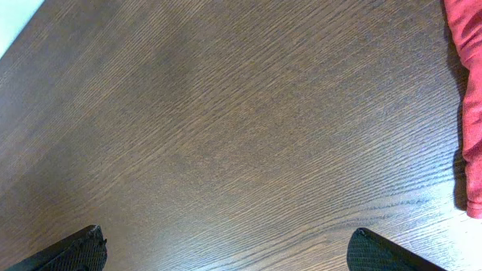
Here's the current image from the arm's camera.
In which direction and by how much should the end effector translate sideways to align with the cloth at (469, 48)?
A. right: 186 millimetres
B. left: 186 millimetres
A

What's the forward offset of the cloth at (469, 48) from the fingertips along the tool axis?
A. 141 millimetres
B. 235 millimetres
A

